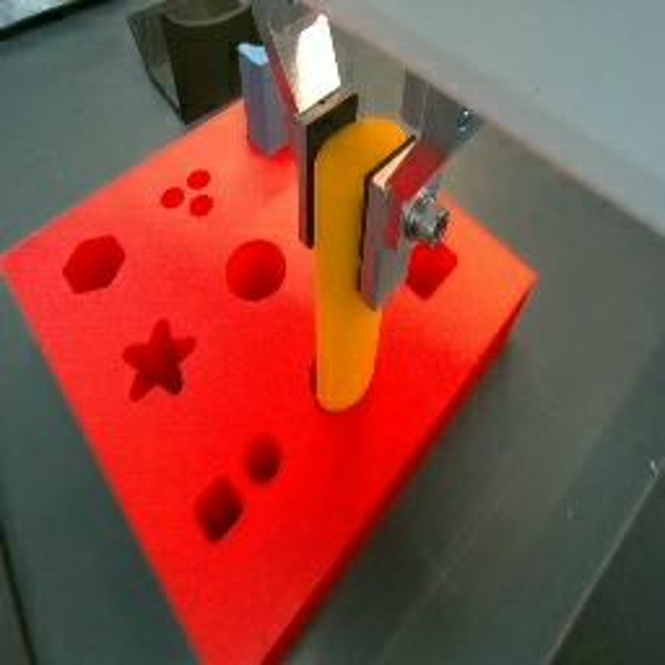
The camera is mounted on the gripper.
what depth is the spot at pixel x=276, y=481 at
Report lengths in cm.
about 18.4 centimeters
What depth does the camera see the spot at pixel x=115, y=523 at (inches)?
about 8.7 inches
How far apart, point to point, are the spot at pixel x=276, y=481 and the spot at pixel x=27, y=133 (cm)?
about 36.8 centimeters
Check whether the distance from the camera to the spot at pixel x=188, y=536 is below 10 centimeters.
no
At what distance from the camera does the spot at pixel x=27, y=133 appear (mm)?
about 372 millimeters
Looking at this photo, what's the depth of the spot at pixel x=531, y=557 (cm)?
about 21.9 centimeters
